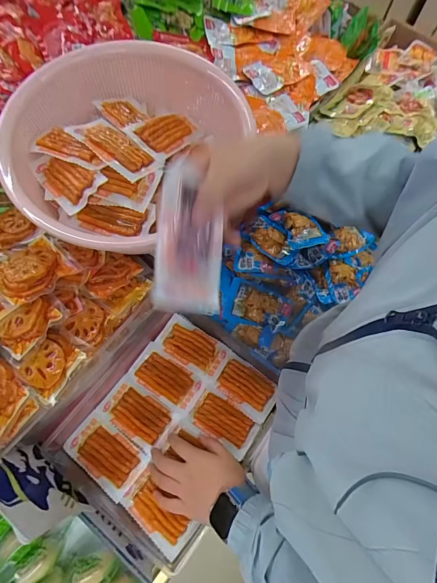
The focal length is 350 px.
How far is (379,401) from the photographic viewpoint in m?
0.21

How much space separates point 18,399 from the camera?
42.7 centimetres

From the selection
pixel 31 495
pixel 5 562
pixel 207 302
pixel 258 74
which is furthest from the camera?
pixel 258 74

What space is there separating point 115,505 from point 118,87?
615 mm

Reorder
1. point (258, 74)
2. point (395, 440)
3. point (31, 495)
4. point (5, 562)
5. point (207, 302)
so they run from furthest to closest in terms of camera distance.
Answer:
point (258, 74) > point (5, 562) > point (31, 495) > point (207, 302) > point (395, 440)

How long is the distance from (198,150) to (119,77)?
0.15 meters

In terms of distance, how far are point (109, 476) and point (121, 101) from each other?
0.56 metres

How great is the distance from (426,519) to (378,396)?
64 mm

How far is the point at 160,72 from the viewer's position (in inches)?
19.90

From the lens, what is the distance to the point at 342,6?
2.114 feet

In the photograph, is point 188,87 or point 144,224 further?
point 188,87

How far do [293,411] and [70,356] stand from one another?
0.938 ft

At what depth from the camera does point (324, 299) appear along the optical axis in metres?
0.57

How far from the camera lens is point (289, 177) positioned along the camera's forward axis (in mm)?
340

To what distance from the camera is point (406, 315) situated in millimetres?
214

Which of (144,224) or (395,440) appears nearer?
(395,440)

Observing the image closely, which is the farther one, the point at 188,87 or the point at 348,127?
the point at 348,127

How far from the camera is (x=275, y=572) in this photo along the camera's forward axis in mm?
349

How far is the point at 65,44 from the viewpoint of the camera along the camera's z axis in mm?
522

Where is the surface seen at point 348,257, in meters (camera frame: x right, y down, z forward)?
(0.222, -0.057, 0.592)

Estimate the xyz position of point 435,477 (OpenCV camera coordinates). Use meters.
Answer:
(0.101, 0.087, 0.162)

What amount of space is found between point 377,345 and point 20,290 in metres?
0.40

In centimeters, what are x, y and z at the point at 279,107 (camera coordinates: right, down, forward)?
(10.2, -30.9, 58.4)
